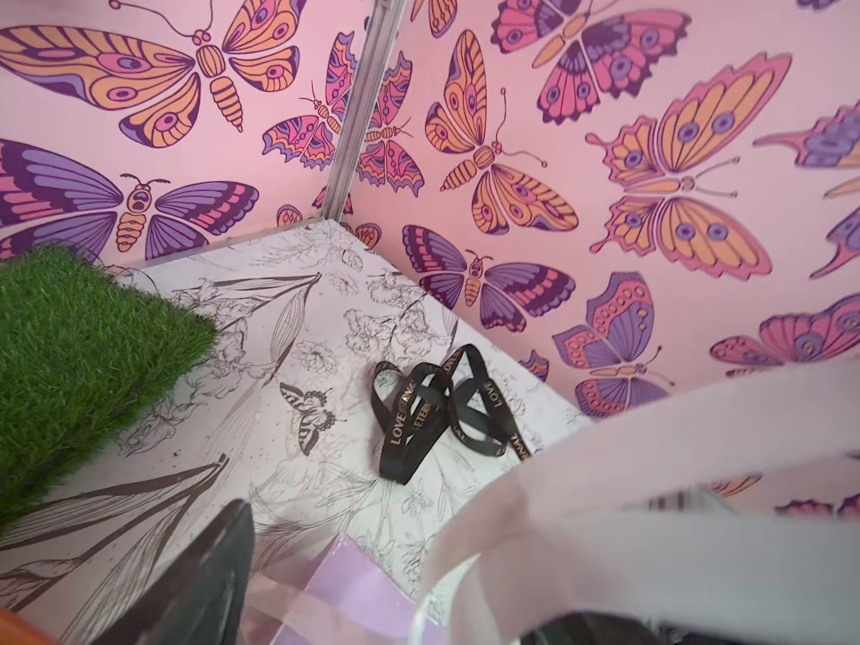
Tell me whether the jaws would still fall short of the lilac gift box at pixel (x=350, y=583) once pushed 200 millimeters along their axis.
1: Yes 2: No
2
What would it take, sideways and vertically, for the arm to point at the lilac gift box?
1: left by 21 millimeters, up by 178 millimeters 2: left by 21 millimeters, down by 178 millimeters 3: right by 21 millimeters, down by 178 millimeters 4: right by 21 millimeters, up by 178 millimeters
2
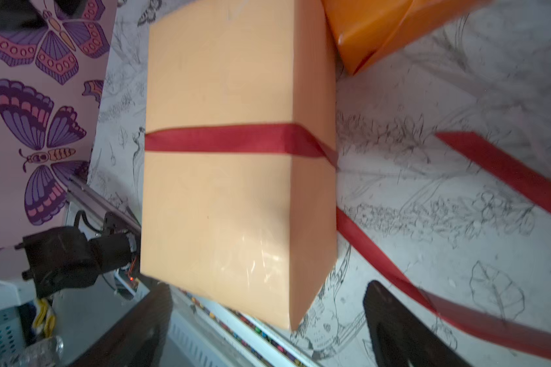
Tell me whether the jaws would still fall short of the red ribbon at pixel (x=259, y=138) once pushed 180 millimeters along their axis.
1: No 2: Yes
1
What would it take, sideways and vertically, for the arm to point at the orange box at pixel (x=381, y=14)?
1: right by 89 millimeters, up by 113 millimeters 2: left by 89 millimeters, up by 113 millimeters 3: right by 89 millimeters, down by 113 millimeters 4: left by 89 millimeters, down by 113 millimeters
1
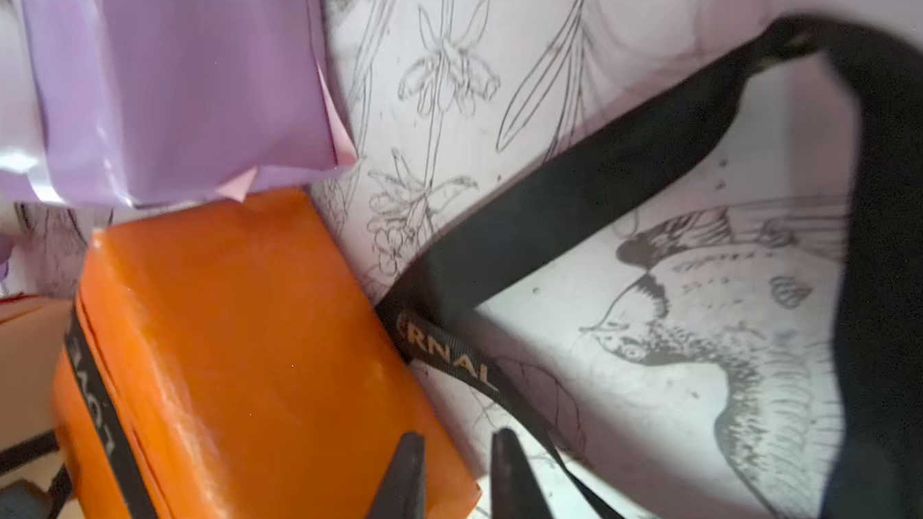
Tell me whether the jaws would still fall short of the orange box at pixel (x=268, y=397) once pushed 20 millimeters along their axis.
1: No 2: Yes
2
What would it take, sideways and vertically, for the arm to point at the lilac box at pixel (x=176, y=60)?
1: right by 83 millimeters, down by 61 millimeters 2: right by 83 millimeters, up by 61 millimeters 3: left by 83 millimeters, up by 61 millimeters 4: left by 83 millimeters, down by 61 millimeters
3
